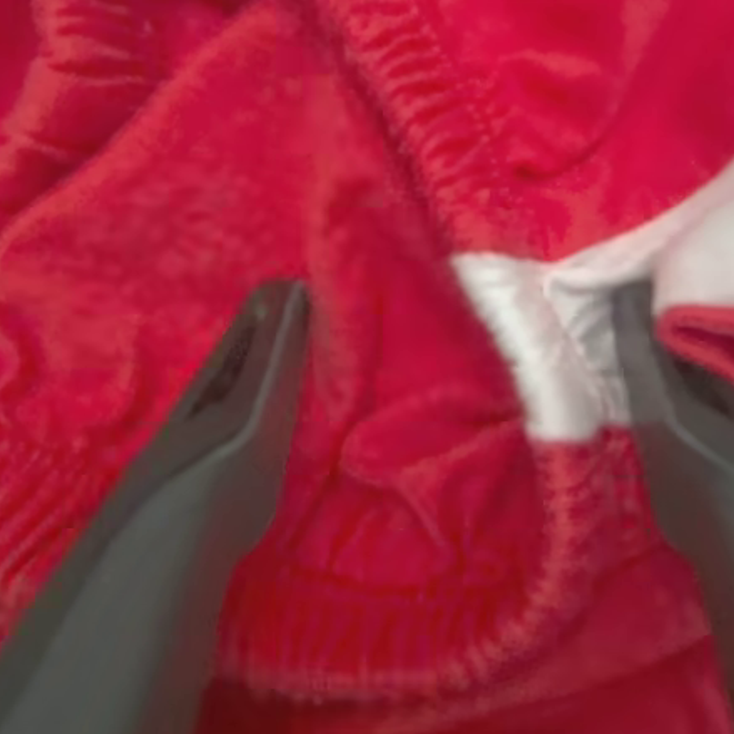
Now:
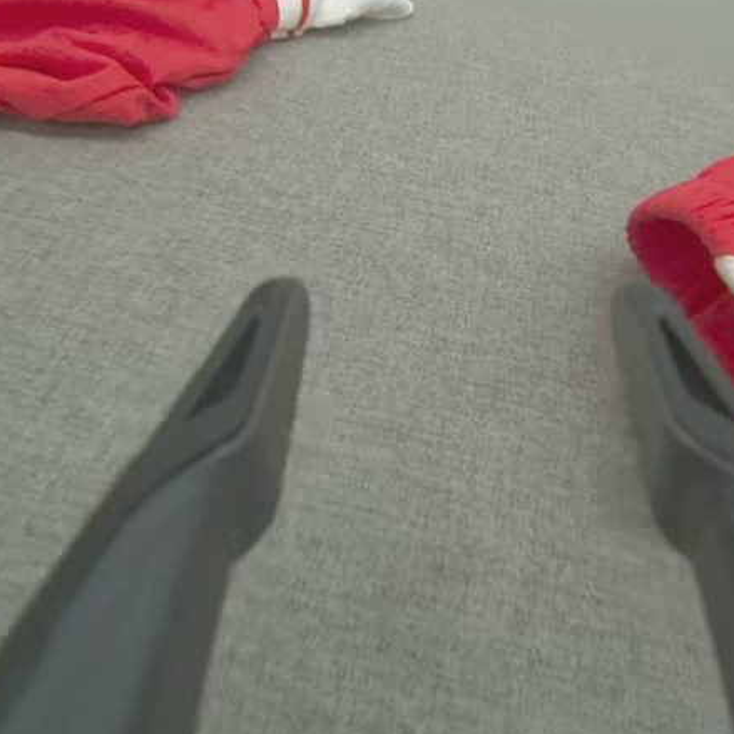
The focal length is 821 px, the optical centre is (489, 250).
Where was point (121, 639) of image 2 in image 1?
on the gripper
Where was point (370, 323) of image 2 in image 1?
out of view
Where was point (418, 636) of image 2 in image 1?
out of view
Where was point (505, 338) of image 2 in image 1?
out of view
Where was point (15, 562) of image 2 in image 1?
out of view
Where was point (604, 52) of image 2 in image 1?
out of view
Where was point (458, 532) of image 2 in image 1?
out of view
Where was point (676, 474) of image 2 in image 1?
on the gripper
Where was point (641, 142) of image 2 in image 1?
out of view
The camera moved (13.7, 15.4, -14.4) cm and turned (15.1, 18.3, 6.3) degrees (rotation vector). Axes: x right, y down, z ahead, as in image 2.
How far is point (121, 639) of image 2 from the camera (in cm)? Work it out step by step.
Same point in image 1: it moves with the camera, so can't triangulate
Depth by eye ≈ 6.2 cm
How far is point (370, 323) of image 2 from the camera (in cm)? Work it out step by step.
Same point in image 1: out of view, so can't triangulate
Depth by eye ≈ 19.8 cm
